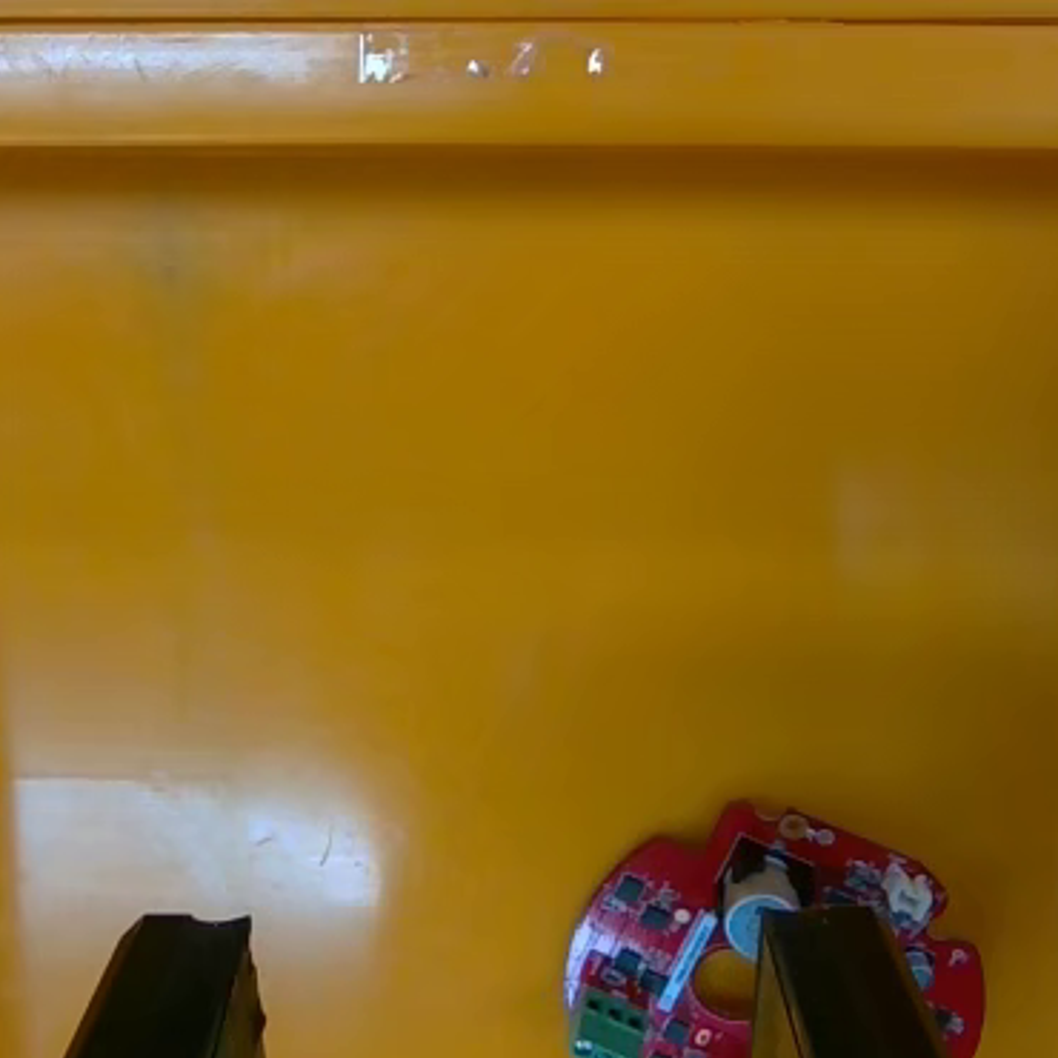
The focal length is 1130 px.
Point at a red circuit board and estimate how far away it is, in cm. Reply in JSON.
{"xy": [647, 936], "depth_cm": 25.0}
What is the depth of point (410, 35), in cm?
14.1
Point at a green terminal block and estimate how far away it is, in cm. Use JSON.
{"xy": [601, 1030], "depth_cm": 24.8}
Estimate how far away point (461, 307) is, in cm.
21.4
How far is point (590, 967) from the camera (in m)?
0.25
